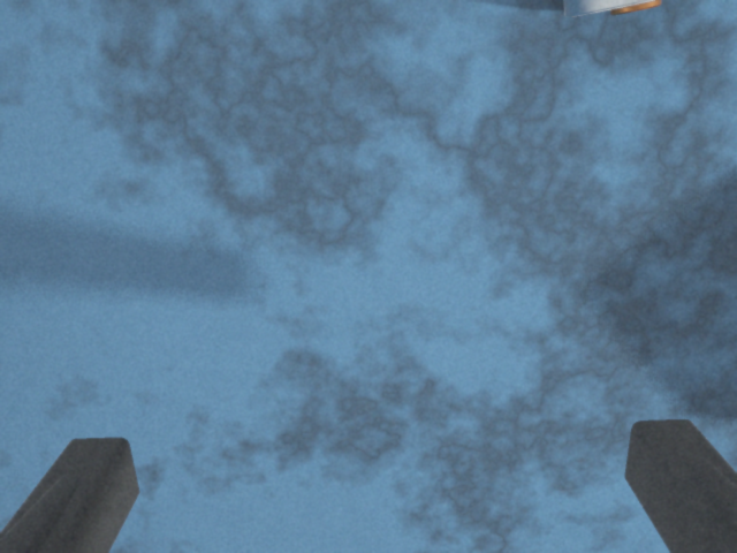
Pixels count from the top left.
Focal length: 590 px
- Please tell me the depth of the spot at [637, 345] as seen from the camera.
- 15.5 cm
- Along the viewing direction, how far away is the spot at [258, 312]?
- 14.9 cm
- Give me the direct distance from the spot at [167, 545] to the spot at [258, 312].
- 8.1 cm
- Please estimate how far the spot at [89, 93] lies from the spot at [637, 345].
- 14.7 cm
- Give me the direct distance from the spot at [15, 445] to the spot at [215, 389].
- 5.8 cm
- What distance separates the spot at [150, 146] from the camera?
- 13.4 cm
